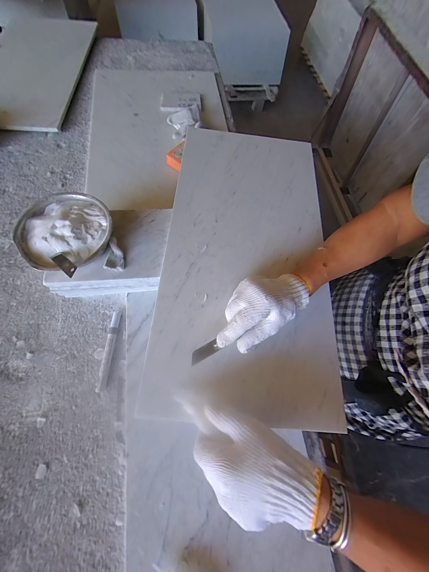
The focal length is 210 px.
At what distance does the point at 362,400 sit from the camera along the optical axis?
37.5cm

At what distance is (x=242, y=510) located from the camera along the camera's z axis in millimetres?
213

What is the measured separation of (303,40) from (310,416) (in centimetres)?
273.0

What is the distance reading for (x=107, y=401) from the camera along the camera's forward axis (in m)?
0.38

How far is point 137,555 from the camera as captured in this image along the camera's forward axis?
31.0 centimetres

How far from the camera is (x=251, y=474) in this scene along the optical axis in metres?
0.22

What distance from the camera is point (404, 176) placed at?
105.8 cm

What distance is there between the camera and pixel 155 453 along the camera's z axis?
0.35 metres

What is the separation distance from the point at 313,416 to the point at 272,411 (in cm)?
6.3

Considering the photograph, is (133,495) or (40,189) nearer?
(133,495)

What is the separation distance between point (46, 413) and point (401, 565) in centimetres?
49.1

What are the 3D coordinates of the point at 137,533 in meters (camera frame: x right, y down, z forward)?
(-0.115, 0.369, 0.319)

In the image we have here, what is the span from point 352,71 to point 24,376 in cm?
208.3

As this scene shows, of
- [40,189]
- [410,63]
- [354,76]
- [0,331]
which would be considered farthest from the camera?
[354,76]

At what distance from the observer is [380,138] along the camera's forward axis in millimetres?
1165

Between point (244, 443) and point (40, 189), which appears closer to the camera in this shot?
point (244, 443)

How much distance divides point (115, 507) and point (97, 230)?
43.9 centimetres

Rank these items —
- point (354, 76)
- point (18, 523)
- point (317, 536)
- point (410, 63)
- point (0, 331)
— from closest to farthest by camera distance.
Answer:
1. point (317, 536)
2. point (18, 523)
3. point (0, 331)
4. point (410, 63)
5. point (354, 76)

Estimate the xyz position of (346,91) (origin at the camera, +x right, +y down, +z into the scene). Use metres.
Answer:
(0.911, -1.343, 1.467)

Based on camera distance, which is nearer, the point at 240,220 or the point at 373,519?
the point at 373,519

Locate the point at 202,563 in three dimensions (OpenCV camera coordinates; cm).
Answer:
(-1.7, 40.5, 31.2)

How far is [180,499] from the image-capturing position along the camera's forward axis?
333 mm

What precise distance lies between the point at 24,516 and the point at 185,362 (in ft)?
1.10
